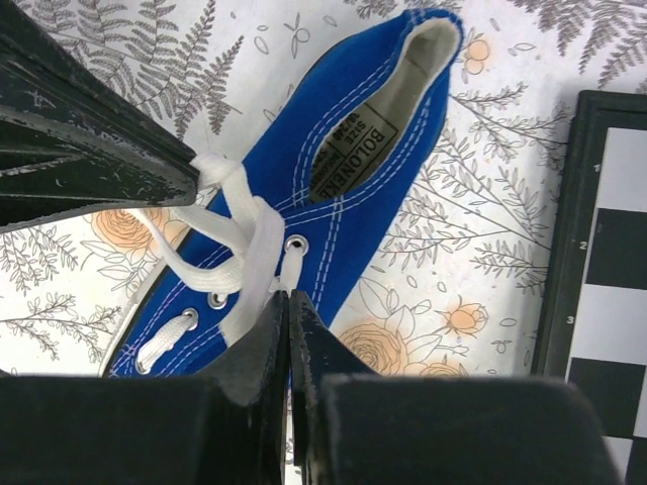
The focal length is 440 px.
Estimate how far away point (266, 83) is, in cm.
21.8
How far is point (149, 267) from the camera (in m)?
0.231
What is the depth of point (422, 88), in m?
0.146
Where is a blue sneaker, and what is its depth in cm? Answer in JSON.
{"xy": [328, 171], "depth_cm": 20.5}
